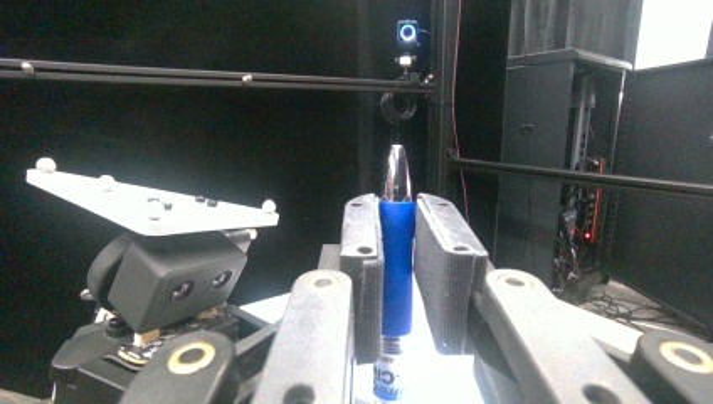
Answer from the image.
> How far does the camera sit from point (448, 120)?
1.43 metres.
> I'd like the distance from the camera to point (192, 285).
0.14 metres, roughly.
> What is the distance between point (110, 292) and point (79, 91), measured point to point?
About 0.98 metres, straight-line.
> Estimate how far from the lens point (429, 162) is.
Looks like 1.50 metres.
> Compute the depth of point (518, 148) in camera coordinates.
Estimated at 1.49 metres.
